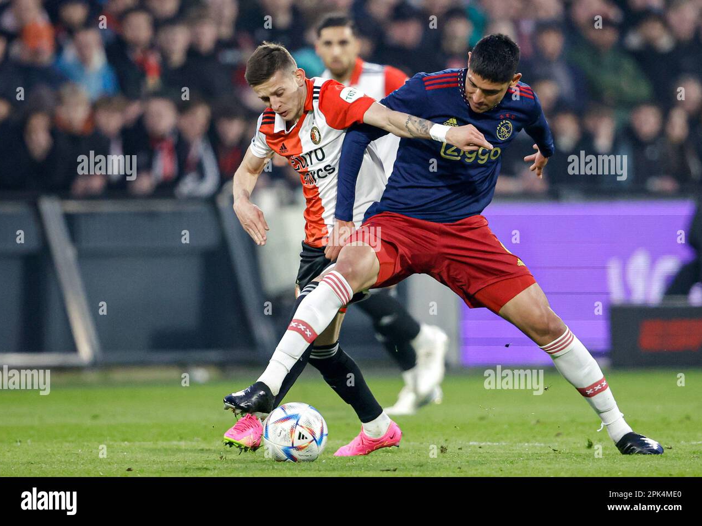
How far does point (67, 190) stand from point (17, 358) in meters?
1.93

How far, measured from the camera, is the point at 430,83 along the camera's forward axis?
6.08 meters

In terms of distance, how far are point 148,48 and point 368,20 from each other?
2699 mm

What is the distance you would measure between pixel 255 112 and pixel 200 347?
3.06 m

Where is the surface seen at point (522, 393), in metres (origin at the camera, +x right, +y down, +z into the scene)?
(1.54, 1.17, 10.09)

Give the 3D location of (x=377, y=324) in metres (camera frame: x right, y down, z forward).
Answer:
(0.19, 0.44, 8.11)

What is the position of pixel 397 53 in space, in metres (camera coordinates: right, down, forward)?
(0.55, -2.45, 13.17)

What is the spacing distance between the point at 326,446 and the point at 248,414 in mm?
1371

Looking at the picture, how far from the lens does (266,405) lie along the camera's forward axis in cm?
535

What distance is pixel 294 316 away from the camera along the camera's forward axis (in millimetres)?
5754

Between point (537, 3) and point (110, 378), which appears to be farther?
point (537, 3)

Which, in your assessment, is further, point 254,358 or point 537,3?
point 537,3

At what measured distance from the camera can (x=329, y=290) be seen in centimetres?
564

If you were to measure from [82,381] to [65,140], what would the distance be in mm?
2541

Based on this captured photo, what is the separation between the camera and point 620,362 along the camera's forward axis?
11460 mm

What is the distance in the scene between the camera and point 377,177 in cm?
654

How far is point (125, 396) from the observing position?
9821mm

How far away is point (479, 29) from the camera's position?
46.2ft

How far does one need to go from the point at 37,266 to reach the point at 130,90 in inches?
104

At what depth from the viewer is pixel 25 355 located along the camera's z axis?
10.7 meters

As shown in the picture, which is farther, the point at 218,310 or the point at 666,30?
the point at 666,30
